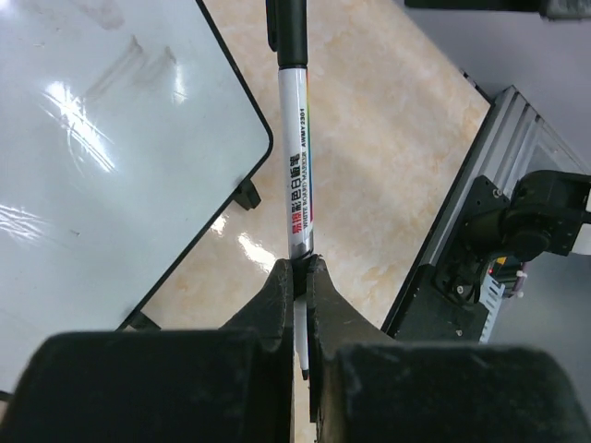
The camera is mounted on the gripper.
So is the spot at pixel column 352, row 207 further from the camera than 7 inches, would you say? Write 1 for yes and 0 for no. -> 1
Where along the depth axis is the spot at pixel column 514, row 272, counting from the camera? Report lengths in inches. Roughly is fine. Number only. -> 20
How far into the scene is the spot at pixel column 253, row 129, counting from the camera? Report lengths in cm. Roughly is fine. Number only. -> 35
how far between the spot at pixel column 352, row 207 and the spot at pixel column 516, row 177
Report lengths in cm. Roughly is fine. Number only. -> 32
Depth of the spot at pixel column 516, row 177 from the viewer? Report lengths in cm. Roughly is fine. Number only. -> 57
